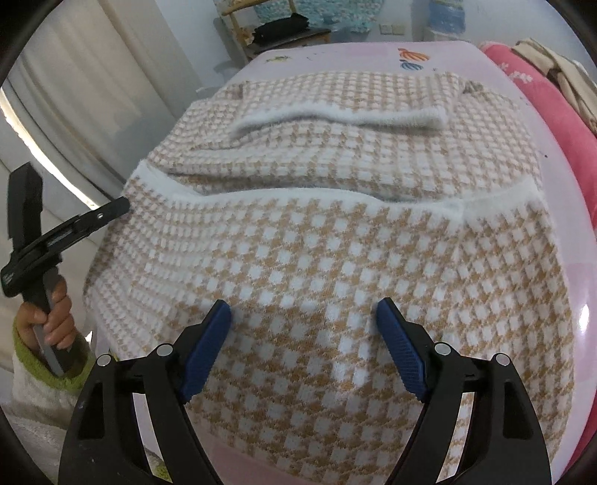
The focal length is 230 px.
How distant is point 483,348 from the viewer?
87mm

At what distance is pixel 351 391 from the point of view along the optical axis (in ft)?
0.293

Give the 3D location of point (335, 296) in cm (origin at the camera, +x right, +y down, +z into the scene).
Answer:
(1.6, 2.5, 11.3)

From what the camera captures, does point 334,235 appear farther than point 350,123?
No

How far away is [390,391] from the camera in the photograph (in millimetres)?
86

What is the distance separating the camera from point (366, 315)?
109 millimetres

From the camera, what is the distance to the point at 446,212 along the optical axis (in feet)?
0.374

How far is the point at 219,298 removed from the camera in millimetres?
118

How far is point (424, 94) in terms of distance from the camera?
0.507ft

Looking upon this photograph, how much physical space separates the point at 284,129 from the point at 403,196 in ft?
0.365

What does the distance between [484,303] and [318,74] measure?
0.858 feet

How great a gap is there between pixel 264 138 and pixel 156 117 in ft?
4.559

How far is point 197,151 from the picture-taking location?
20.9 cm

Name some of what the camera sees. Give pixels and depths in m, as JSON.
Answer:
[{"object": "checked sweater", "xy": [336, 269], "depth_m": 0.118}]

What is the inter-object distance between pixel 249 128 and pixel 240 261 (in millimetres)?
135

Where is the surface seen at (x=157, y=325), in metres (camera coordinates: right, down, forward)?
(-0.101, 0.056, 0.129)

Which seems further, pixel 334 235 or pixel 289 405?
pixel 334 235

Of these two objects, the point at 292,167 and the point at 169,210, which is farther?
the point at 169,210
